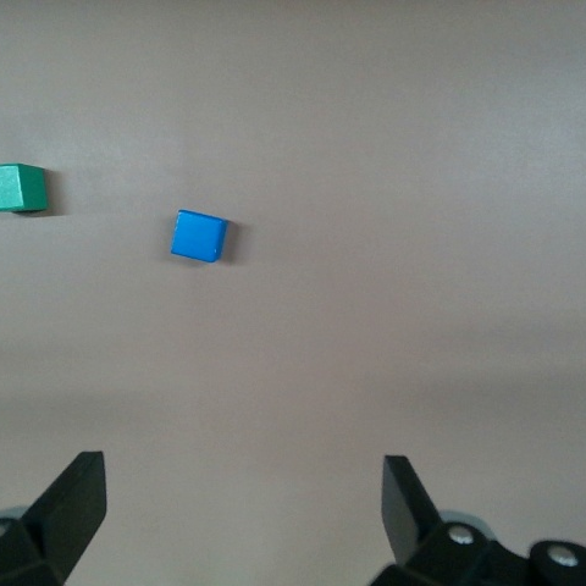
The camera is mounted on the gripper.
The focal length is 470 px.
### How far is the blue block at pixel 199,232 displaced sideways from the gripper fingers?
left: 74 mm

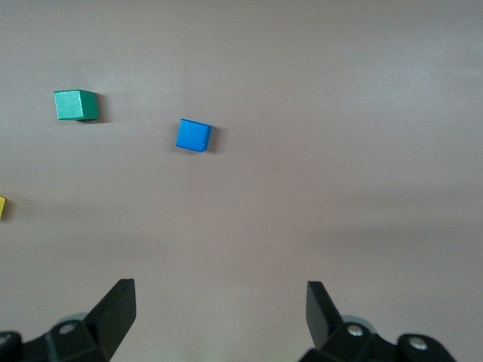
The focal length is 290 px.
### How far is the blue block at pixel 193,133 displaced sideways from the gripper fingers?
left: 73 mm

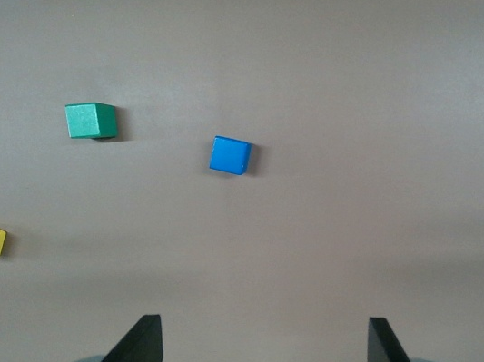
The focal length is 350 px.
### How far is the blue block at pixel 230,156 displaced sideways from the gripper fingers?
left: 77 mm

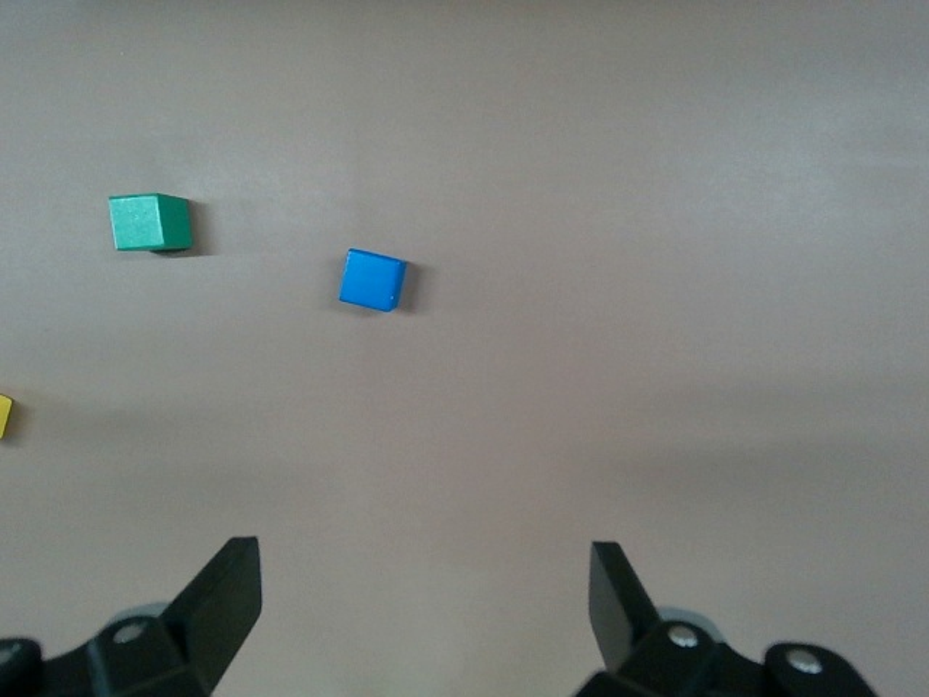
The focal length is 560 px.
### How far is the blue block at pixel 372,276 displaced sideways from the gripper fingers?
left: 74 mm

